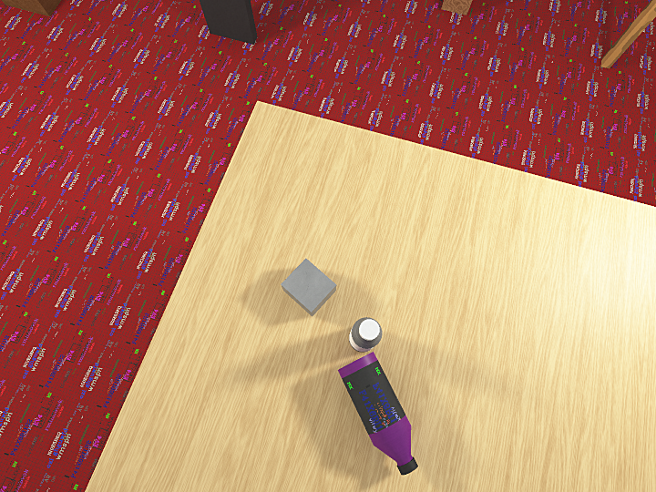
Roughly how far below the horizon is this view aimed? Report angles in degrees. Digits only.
71
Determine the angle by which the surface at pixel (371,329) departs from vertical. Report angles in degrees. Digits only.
90
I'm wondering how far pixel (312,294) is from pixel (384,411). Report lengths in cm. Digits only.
21.9
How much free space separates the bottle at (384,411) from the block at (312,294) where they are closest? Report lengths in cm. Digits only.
10.4
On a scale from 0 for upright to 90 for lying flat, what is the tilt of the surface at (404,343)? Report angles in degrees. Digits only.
90
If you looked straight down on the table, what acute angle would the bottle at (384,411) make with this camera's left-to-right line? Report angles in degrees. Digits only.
64
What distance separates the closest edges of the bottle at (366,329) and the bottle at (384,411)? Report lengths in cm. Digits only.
0.6
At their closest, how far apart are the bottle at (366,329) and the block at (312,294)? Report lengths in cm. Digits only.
6.9
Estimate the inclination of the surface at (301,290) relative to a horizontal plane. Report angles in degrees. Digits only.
0
